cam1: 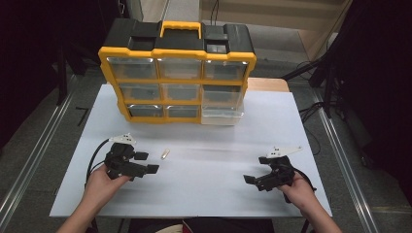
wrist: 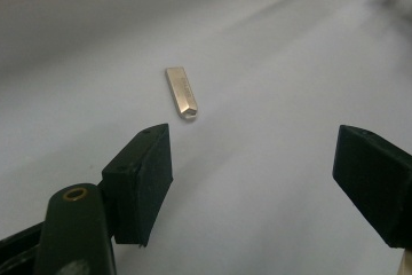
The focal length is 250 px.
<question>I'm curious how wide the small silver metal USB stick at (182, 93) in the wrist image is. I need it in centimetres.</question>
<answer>1.3 cm</answer>
